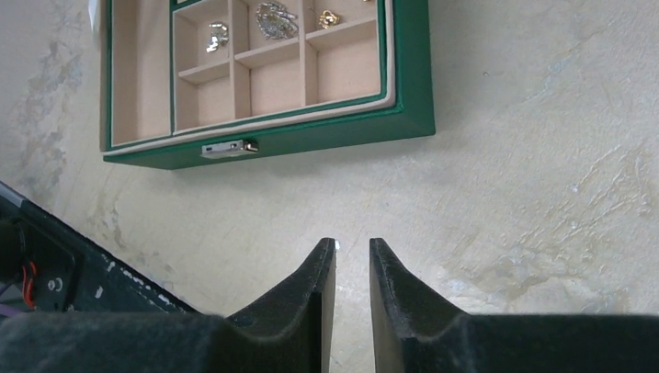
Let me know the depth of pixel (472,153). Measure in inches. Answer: 8.9 in.
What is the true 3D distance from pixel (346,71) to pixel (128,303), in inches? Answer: 11.3 in.
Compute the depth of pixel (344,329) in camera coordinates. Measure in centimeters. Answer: 25.7 cm.
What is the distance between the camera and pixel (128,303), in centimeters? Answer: 35.9 cm.
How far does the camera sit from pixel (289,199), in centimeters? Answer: 28.6 cm.
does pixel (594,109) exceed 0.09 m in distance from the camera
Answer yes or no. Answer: Yes.
